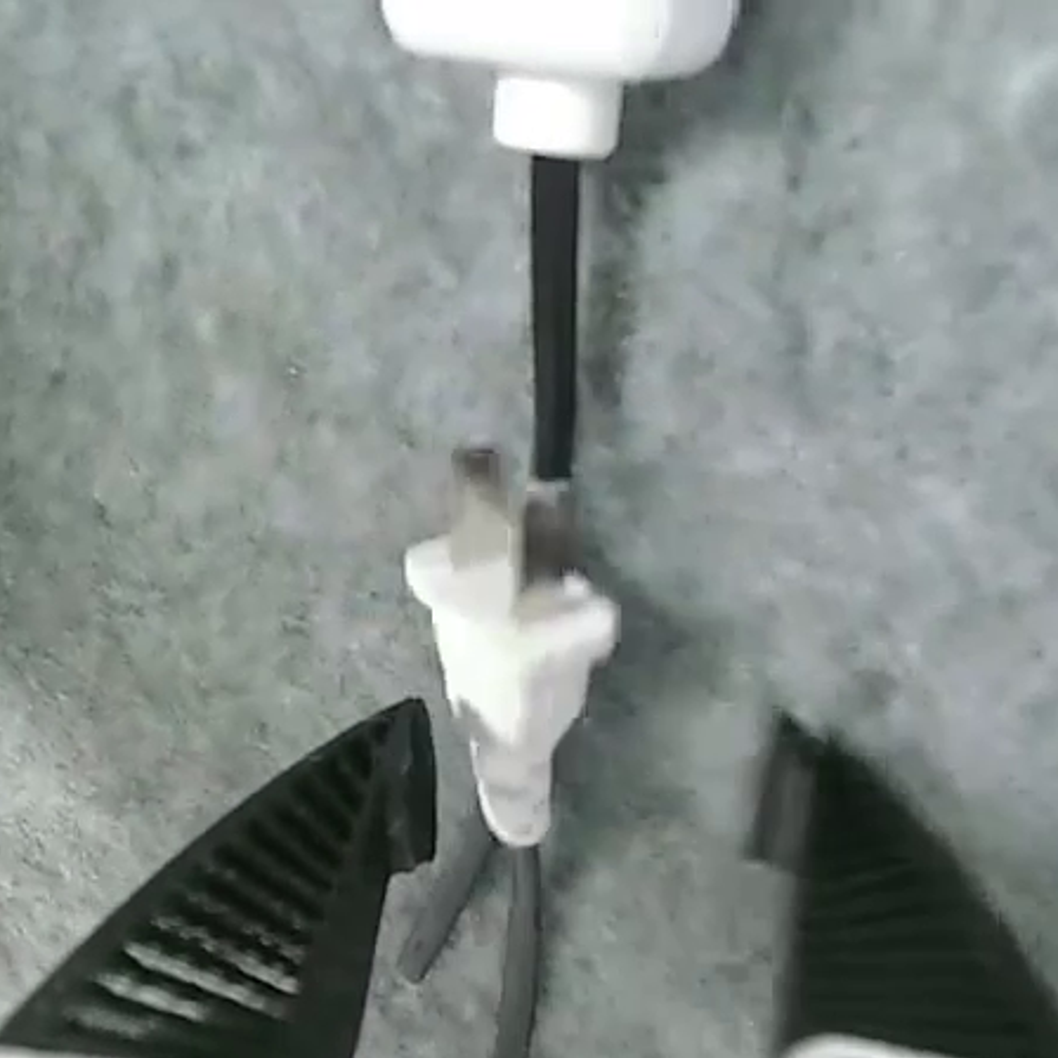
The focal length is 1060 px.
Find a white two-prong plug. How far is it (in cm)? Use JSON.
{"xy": [525, 631], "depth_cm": 11.0}
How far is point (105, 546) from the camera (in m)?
0.169
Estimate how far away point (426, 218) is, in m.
0.121
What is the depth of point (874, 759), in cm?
11.7
